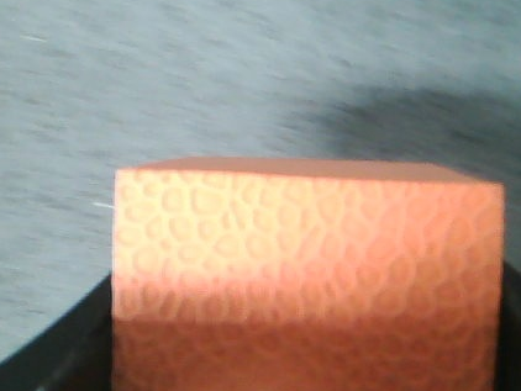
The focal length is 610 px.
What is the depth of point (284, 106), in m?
0.218
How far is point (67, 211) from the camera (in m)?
0.231
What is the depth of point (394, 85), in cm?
21.1
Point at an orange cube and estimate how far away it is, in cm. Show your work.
Position in the image: (298, 296)
Opposite edges: (114, 296), (499, 296)
Span in pixels = 499 - 114 = 385 px
Actual span ≈ 5.7 cm
Depth = focal length * actual span / span in pixels = 610 * 5.7 / 385 = 9.0 cm
